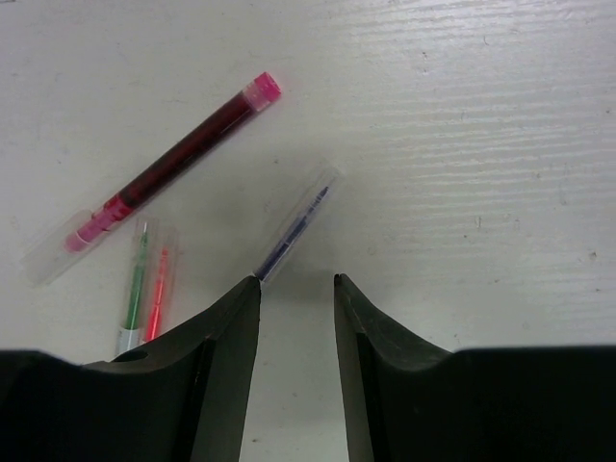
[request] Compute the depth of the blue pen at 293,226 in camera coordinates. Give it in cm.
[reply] 15.3 cm
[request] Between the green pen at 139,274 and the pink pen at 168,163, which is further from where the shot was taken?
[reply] The green pen
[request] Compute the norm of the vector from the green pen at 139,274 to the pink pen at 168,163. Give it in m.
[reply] 0.055 m
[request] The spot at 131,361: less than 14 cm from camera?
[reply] Yes
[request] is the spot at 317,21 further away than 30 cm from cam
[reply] No
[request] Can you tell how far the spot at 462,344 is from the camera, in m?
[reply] 0.161 m
